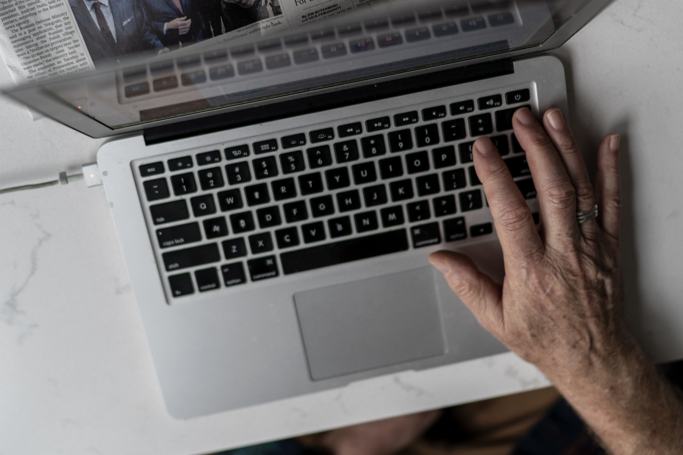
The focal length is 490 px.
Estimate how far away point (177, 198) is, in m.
0.345
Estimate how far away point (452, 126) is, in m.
0.347
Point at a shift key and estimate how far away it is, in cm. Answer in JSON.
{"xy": [191, 257], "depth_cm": 35.2}
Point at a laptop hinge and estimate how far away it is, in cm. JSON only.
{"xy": [327, 100], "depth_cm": 34.3}
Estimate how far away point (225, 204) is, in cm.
34.7
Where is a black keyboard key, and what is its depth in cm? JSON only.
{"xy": [344, 251], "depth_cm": 35.8}
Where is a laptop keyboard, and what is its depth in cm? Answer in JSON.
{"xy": [326, 194], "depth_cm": 35.1}
